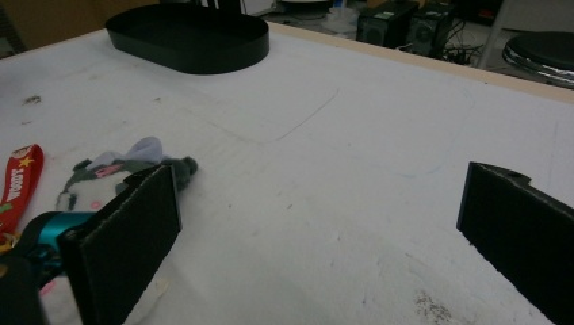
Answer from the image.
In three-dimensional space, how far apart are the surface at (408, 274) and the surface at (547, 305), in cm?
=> About 11.3 centimetres
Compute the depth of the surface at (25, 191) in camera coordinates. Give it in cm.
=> About 22.6 centimetres
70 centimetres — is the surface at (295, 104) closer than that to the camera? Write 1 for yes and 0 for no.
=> 1
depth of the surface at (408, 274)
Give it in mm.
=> About 172 millimetres
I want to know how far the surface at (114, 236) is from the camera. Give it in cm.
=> About 6.1 centimetres
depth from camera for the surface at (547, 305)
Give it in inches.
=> About 2.5 inches
